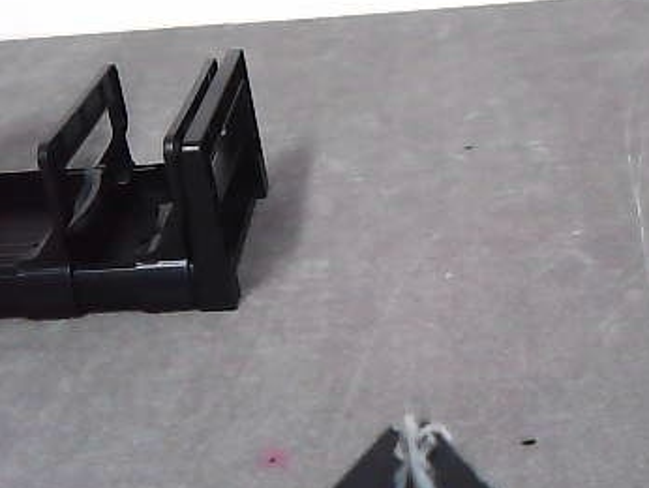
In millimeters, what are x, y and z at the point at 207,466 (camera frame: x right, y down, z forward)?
(-40, 77, 295)

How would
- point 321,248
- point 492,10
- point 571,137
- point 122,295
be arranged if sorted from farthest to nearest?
1. point 492,10
2. point 571,137
3. point 321,248
4. point 122,295

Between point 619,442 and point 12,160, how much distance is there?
0.415m

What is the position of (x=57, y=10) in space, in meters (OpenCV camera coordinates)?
(-0.224, -0.197, 0.761)

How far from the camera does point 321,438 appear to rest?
300 mm

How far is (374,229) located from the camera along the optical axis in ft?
1.387

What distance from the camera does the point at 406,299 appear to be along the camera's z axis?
0.369 m

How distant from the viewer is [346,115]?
0.555 m

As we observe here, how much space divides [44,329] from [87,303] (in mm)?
21

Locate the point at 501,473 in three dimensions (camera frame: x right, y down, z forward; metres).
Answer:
(0.059, 0.077, 0.274)

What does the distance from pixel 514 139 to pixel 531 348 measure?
19.9 cm

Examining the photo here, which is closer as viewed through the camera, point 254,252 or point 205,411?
point 205,411

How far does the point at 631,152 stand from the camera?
463mm

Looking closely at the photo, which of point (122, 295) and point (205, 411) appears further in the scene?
point (122, 295)

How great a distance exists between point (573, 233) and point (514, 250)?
0.032 meters

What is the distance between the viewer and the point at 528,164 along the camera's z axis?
464 millimetres

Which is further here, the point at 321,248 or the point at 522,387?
the point at 321,248

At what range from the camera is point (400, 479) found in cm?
10.7

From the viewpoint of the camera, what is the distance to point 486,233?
16.05 inches

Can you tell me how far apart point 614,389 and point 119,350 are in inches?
7.89

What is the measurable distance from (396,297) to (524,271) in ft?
0.196

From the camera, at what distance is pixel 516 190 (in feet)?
1.444

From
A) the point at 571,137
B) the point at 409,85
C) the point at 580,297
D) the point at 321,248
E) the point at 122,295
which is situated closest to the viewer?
the point at 580,297
